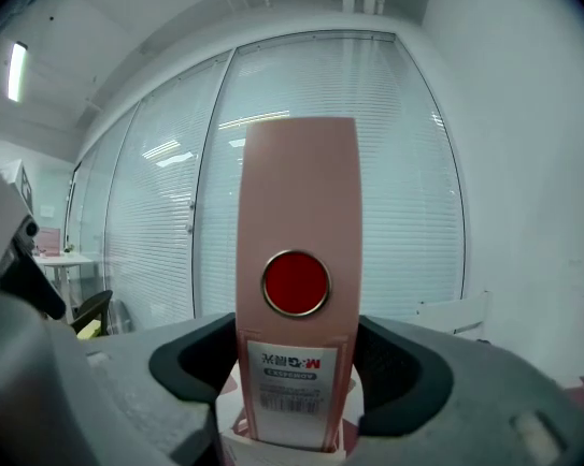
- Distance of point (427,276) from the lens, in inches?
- 17.6 inches
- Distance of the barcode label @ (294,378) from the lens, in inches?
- 2.4 inches
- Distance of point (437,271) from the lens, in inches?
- 17.3 inches
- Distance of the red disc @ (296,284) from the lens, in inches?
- 2.5 inches
